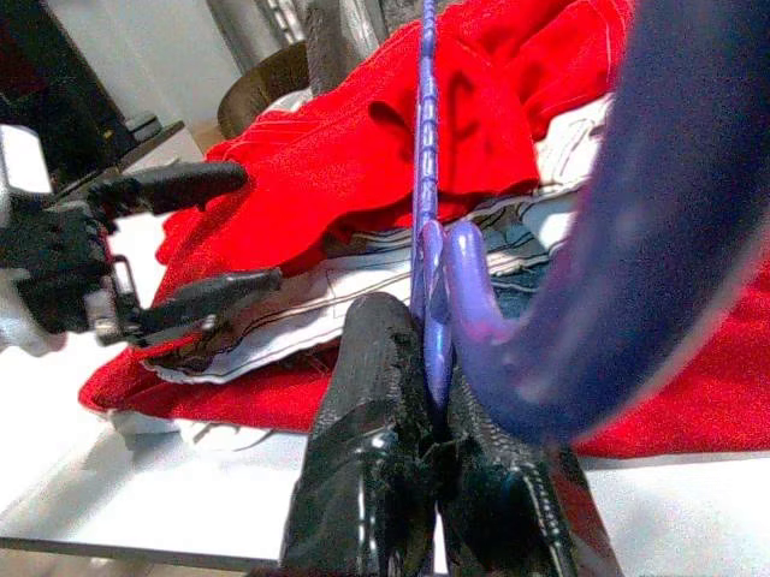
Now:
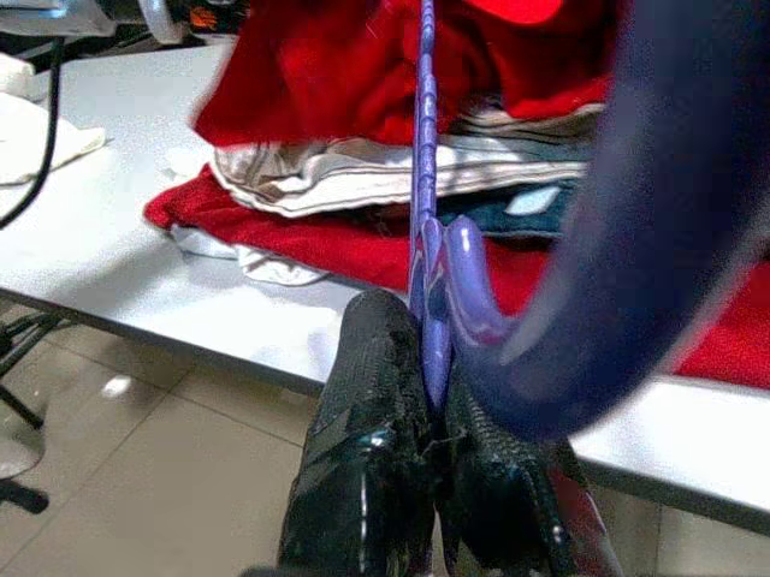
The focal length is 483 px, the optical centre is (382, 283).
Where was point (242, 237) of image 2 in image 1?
[179, 412]
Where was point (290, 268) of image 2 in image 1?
[235, 432]
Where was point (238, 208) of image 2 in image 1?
[169, 386]
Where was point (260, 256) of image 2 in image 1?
[203, 425]
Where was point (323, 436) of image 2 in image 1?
on the gripper
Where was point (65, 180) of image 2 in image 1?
out of view
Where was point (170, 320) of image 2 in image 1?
[120, 522]
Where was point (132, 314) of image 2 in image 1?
[78, 526]
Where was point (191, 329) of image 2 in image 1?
[144, 528]
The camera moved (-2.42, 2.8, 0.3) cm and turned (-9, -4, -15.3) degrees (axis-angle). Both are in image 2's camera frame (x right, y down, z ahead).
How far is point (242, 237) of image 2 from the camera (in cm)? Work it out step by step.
Same point in image 1: (179, 412)
Lens distortion: small
Corrected for the turn = (179, 412) rotated by (9, 4, 15.3) degrees = (205, 281)
Shift in y = 281 − 237 = 44 px
Pixels from centre = 281 − 283 = -2 px
Depth = (focal length × move down − pixels from centre × move ahead) / shift = (483 × 2.8 − (-2) × 0.3) / 44 = (1352.4 − (-0.6)) / 44 = 1353 / 44 = 30.8 cm
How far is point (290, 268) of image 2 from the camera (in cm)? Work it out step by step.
Same point in image 1: (235, 432)
Lens distortion: small
Corrected for the turn = (235, 432) rotated by (9, 4, 15.3) degrees = (252, 314)
Shift in y = 314 − 268 = 46 px
Pixels from centre = 314 − 283 = 31 px
Depth = (focal length × move down − pixels from centre × move ahead) / shift = (483 × 2.8 − 31 × 0.3) / 46 = (1352.4 − 9.3) / 46 = 1343.1 / 46 = 29.2 cm
